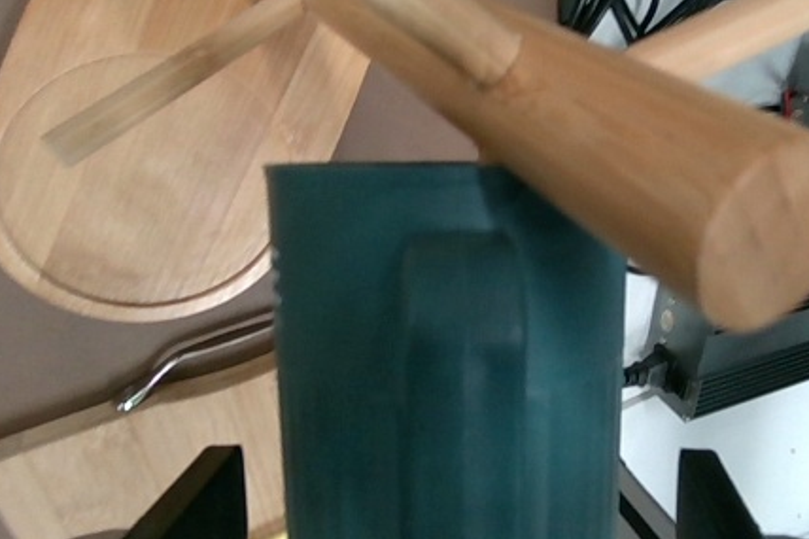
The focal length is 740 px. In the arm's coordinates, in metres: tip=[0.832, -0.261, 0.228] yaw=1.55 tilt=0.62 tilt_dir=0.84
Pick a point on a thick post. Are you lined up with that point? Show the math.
Thick post: pixel (653, 131)
Where the gripper would land, going straight down: (460, 491)
Error right in the picture ≈ 0.007 m
Error up in the picture ≈ 0.099 m
Picture right, in the arm's axes = (cos(yaw), sin(yaw)) = (cos(1.55), sin(1.55)) = (0.021, 1.000)
Picture up, in the arm's axes = (-sin(yaw), cos(yaw)) = (-1.000, 0.021)
Move = error right × picture right + error up × picture up = 0.007 × (0.021, 1.000) + 0.099 × (-1.000, 0.021) = (-0.099, 0.009) m
New position = tip + move = (0.832, -0.261) + (-0.099, 0.009) = (0.733, -0.252) m
Distance to move = √((-0.099)² + 0.009²) = 0.099 m
Lined up (within 0.02 m)? 0.099 ≥ 0.02, so no
